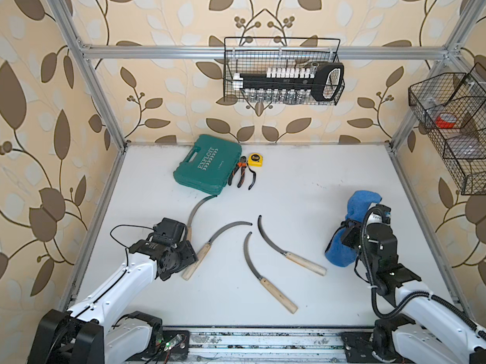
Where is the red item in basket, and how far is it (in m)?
(446, 120), 0.822 m
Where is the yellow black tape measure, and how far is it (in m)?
(255, 159), 1.153 m
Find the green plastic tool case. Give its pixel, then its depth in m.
(208, 165), 1.091 m
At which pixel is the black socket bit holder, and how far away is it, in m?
(325, 81), 0.855 m
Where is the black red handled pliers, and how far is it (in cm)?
(243, 164), 114.5 cm
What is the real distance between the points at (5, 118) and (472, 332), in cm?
101.7
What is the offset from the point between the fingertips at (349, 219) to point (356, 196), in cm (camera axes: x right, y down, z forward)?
1.3, -7.3, -1.8
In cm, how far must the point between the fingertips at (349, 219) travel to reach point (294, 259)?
21.1
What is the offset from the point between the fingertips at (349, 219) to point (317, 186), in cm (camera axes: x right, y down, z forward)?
-3.8, -9.2, 22.2
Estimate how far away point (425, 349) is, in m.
0.559
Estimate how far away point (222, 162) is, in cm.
110.1
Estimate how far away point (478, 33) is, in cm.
84.3
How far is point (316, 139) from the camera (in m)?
1.255
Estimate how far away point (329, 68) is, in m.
0.819
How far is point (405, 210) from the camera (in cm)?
104.6
